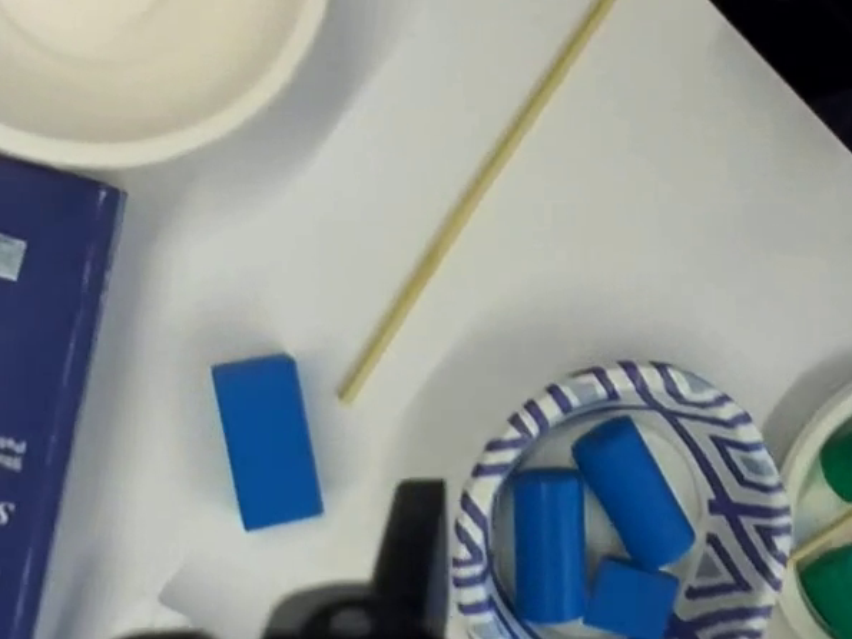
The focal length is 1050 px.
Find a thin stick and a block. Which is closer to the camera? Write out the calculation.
Thin stick: pixel (493, 166), depth ≈ 43.9 cm
Block: pixel (257, 381), depth ≈ 39.7 cm
Compare the depths: 39.7 < 43.9
Closer to the camera: block
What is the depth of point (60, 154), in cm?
33.2
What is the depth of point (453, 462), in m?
0.453
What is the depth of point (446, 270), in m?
0.442
